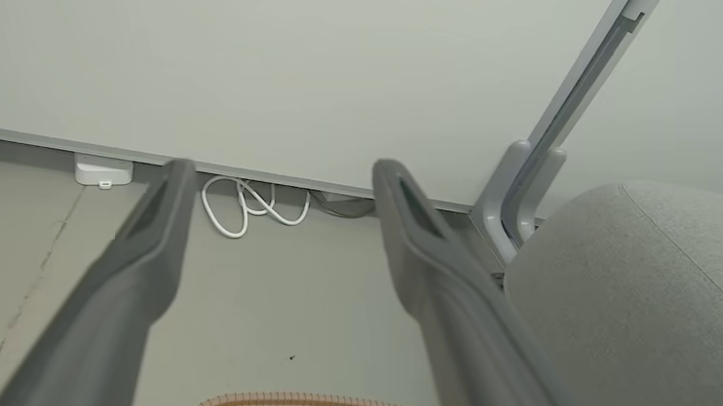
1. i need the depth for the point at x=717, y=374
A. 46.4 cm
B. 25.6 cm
A
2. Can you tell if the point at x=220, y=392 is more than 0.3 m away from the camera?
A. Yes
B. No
A
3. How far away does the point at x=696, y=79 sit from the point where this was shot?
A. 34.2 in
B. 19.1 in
A
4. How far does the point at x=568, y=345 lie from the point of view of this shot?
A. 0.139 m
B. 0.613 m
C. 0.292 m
B
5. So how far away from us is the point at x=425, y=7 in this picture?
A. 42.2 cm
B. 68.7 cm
B
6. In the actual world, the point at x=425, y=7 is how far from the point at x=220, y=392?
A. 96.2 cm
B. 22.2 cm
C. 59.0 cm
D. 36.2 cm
C
